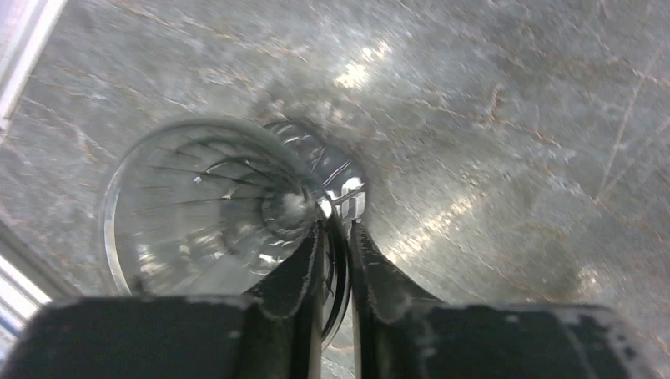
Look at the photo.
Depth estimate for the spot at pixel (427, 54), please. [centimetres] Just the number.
17.1
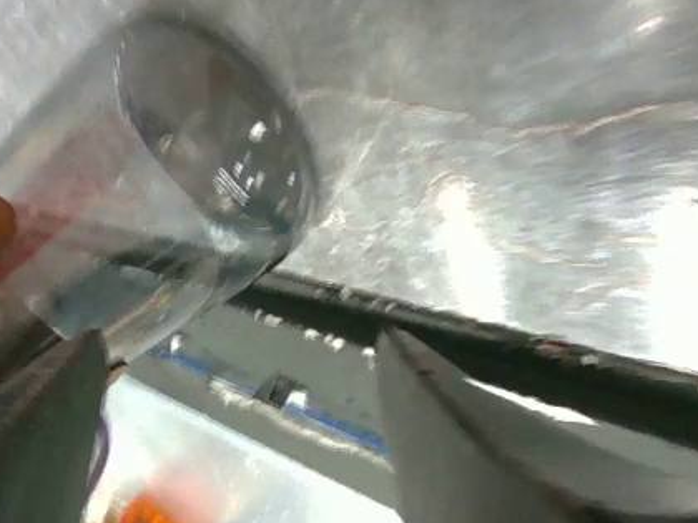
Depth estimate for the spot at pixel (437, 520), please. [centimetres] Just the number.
10.0
